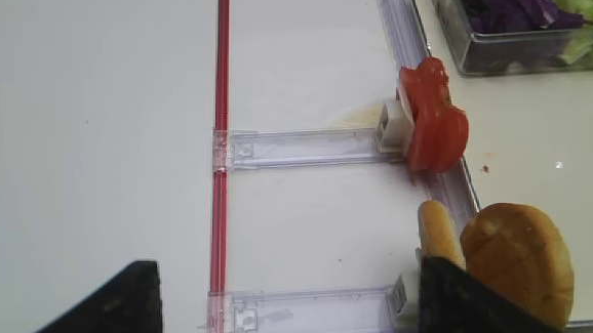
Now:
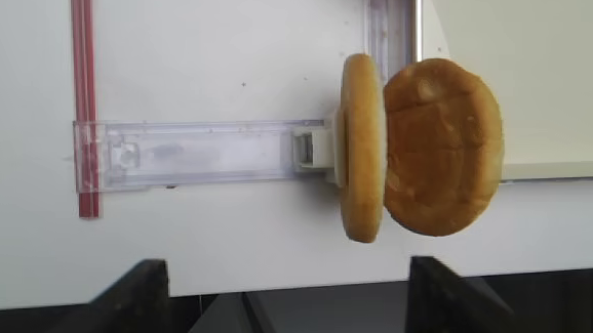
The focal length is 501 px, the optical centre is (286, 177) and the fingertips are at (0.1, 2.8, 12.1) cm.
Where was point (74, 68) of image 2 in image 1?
[212, 254]
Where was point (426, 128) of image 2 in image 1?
[498, 255]
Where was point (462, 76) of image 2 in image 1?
[513, 205]
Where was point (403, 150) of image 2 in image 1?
[486, 280]
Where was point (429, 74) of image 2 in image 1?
[488, 213]
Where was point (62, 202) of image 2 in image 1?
out of view
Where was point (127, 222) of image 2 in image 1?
out of view
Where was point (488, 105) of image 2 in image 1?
[539, 216]
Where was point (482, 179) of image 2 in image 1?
[557, 274]
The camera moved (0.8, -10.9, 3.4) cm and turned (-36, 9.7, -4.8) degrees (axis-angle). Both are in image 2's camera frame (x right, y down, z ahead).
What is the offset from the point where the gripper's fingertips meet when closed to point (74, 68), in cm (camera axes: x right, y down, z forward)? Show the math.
Match in image 1: (212, 254)
Lens distortion: small
Without the rotation = (212, 254) rotated by (36, -9.7, 4.8) degrees = (112, -98)
Parallax in y = -98 − 68 = -166 px
Pixels from centre = -98 − 177 = -275 px
Depth = (focal length × move down − pixels from centre × move ahead) ÷ parallax = (501 × (-10.9) − (-275) × 3.4) ÷ (-166) = (-5460.9 − (-935)) ÷ (-166) = -4525.9 ÷ (-166) = 27.3 cm
Right of the camera = (x − centre x) × depth ÷ focal length = (74 − 286) × 27.3 ÷ 501 = -11.6 cm
Down from the camera = (y − centre y) × depth ÷ focal length = (68 − 177) × 27.3 ÷ 501 = -5.9 cm
From the fingertips = (right, down, depth) − fingertips = (-11.6, -5.9, 27.3) − (0.1, 2.8, 12.1) = (-11.7, -8.7, 15.2) cm
Between the fingers? no
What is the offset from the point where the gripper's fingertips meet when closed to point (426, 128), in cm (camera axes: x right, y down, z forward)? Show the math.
Match in image 1: (498, 255)
Lens distortion: small
Without the rotation = (498, 255) rotated by (36, -9.7, 4.8) degrees = (423, -59)
Parallax in y = -59 − 128 = -187 px
Pixels from centre = -59 − 177 = -236 px
Depth = (focal length × move down − pixels from centre × move ahead) ÷ parallax = (501 × (-10.9) − (-236) × 3.4) ÷ (-187) = (-5460.9 − (-802.4)) ÷ (-187) = -4658.5 ÷ (-187) = 24.9 cm
Right of the camera = (x − centre x) × depth ÷ focal length = (426 − 286) × 24.9 ÷ 501 = 7.0 cm
Down from the camera = (y − centre y) × depth ÷ focal length = (128 − 177) × 24.9 ÷ 501 = -2.4 cm
From the fingertips = (right, down, depth) − fingertips = (7.0, -2.4, 24.9) − (0.1, 2.8, 12.1) = (6.9, -5.2, 12.8) cm
Between the fingers? no
